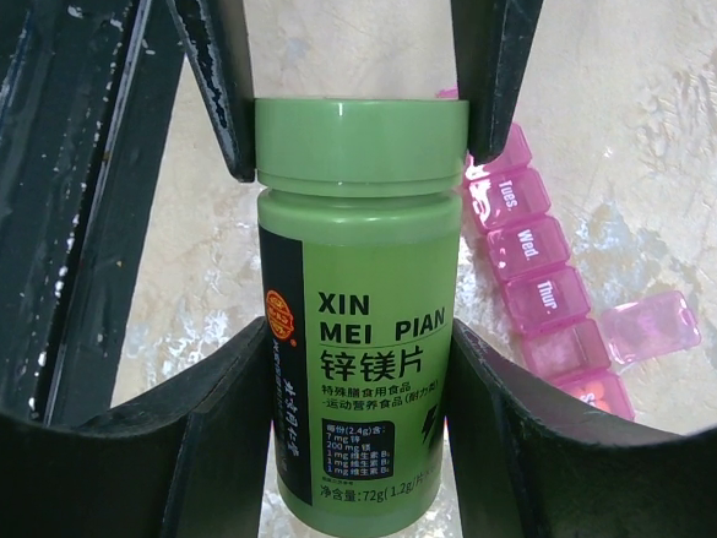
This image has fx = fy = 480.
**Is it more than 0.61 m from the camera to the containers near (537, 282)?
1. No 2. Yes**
1

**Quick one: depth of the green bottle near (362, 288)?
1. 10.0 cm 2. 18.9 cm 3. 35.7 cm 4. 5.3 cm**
1

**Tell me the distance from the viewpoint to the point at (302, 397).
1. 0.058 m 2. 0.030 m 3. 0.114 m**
3

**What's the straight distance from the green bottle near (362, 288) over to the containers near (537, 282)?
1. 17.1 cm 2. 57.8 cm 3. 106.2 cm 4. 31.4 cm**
1

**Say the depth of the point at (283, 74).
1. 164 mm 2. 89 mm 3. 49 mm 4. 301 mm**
4

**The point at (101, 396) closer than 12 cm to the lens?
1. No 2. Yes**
1

